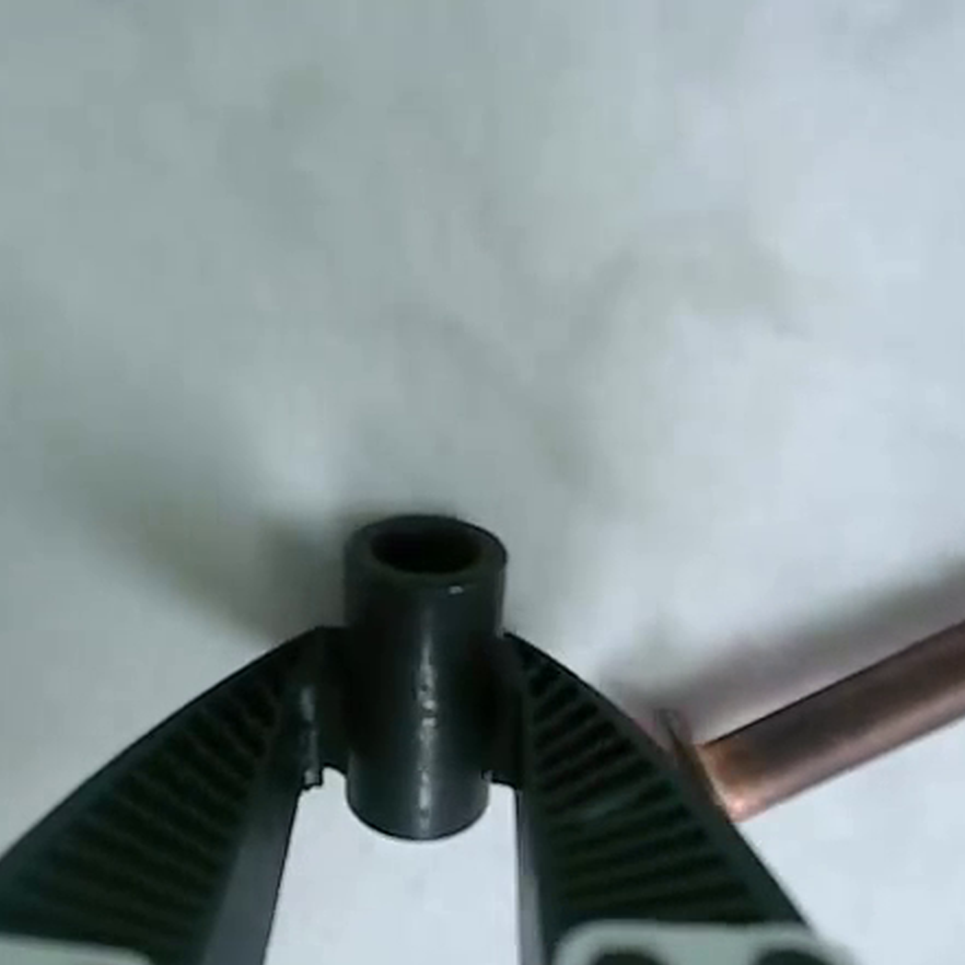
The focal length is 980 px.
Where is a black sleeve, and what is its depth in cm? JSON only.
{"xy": [427, 659], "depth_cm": 10.8}
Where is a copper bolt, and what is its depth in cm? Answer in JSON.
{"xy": [887, 701], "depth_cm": 10.8}
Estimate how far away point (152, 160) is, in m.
0.096
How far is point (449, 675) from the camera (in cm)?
11.0
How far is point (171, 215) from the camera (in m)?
0.098
